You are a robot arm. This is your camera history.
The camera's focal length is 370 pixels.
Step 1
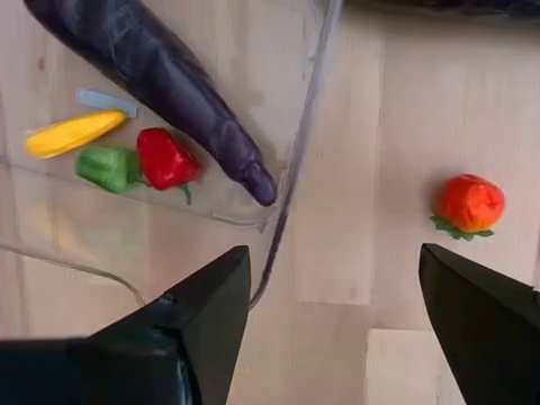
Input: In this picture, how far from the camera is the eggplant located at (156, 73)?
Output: 189 millimetres
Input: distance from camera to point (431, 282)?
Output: 95 millimetres
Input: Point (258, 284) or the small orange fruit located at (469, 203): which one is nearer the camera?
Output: The small orange fruit located at (469, 203)
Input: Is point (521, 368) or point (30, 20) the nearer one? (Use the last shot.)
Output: Point (521, 368)
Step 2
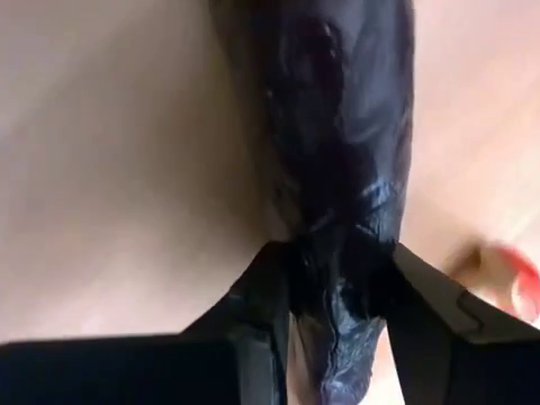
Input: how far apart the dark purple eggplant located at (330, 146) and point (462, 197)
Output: 83 millimetres
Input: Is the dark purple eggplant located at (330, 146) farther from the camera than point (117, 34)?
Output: No
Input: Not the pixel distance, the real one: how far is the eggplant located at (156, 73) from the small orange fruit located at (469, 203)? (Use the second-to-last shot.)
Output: 171 millimetres
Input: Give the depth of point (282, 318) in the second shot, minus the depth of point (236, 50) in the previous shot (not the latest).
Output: -143 millimetres
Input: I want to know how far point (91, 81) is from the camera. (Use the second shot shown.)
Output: 99 millimetres
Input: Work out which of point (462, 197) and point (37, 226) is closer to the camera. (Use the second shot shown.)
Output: Point (37, 226)
